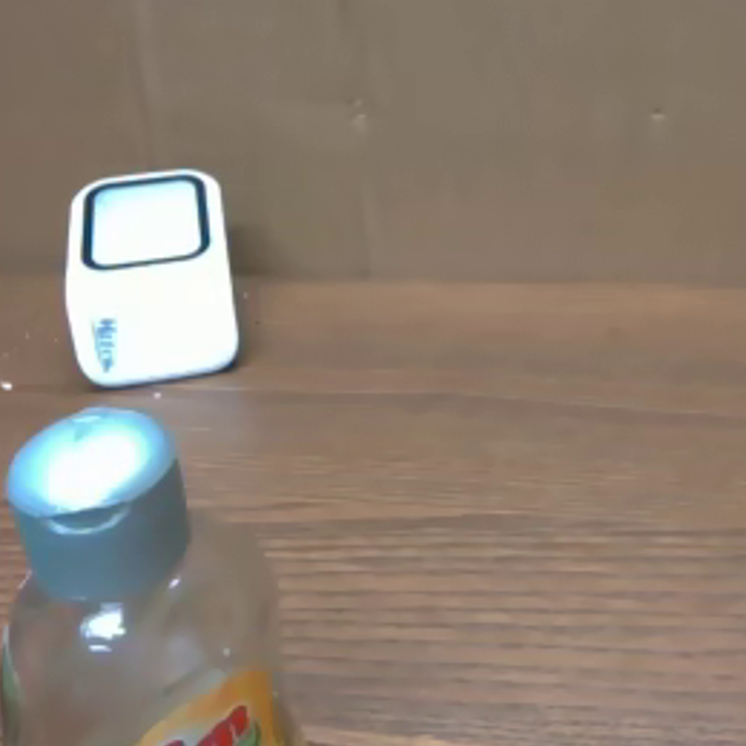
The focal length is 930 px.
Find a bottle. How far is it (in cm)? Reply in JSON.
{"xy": [153, 741], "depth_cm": 18.2}
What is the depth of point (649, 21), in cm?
55.0
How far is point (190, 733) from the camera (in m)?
0.186
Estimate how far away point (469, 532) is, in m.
0.400
